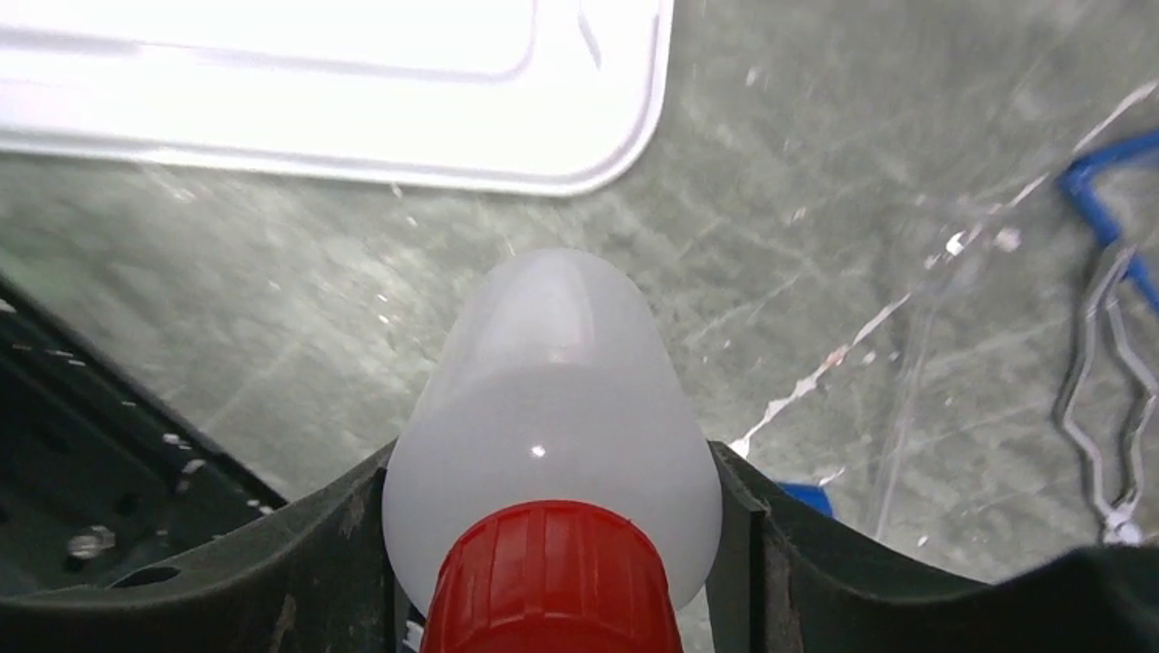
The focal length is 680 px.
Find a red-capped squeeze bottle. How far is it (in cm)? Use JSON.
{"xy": [553, 491], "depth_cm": 10.4}
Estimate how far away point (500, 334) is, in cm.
13.3
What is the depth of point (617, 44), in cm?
20.1
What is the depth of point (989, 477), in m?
0.259
